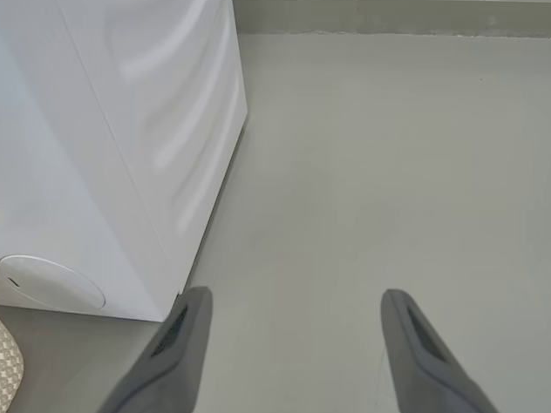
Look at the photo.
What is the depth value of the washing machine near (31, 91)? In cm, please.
25.2 centimeters.

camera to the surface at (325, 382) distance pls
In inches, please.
15.2 inches.

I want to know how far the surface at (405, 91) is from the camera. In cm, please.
71.9 centimeters.

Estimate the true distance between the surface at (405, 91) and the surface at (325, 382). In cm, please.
51.7 centimeters.

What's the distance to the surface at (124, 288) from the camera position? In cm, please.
40.8 centimeters.

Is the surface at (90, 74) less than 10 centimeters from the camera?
No.

